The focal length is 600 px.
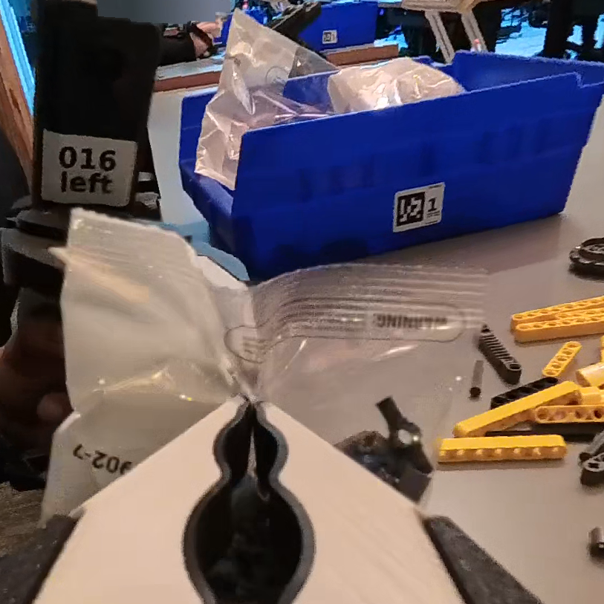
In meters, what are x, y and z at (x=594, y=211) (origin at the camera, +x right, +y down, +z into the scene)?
(0.239, -0.065, 0.551)

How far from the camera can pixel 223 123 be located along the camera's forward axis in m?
0.592

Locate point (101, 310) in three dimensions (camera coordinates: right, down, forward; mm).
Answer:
(-47, 3, 142)

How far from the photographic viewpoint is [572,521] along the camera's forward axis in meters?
0.226

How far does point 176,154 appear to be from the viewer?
40.42 inches

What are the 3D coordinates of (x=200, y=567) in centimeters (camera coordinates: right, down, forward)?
(-1.6, 4.1, 8.6)

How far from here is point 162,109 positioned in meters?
1.489

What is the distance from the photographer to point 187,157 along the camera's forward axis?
2.022ft

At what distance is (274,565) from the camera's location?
0.148 metres

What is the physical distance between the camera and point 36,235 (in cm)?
24.0

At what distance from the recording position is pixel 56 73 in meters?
0.256

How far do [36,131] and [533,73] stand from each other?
452 mm

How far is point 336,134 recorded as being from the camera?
0.445 m
